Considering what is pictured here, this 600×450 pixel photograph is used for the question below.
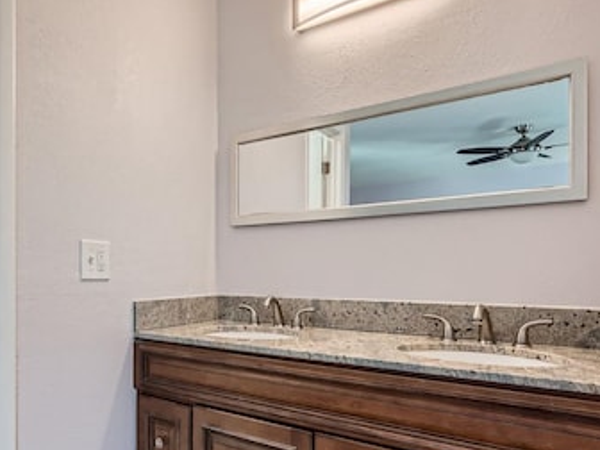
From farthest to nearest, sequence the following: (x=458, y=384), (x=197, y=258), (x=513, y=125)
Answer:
(x=197, y=258)
(x=513, y=125)
(x=458, y=384)

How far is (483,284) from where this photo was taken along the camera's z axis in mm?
1621

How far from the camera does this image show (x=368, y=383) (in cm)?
121

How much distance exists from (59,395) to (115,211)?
2.00ft

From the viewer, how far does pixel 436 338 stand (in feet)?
5.41

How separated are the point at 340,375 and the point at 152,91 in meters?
1.20

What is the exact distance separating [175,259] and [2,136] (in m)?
0.78

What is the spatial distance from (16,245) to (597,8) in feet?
5.62

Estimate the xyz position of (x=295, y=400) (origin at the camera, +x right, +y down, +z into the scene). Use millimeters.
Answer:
(-18, 477, 1302)

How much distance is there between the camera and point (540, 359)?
135 centimetres

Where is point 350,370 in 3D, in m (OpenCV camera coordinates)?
(0.12, 0.37, 1.24)

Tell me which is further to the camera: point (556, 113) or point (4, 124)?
point (556, 113)

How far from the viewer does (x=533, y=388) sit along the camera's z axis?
3.44ft

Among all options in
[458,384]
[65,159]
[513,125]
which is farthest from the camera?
[513,125]

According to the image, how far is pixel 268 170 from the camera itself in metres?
1.99

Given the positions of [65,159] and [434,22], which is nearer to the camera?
[65,159]

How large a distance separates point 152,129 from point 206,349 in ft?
2.74

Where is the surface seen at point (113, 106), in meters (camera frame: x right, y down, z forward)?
(-0.63, -0.39, 1.59)

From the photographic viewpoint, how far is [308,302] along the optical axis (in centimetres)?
186

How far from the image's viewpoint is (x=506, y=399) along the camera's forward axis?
1070 mm

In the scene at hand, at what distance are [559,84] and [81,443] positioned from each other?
5.77 ft

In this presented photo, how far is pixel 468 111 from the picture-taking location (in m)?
1.70
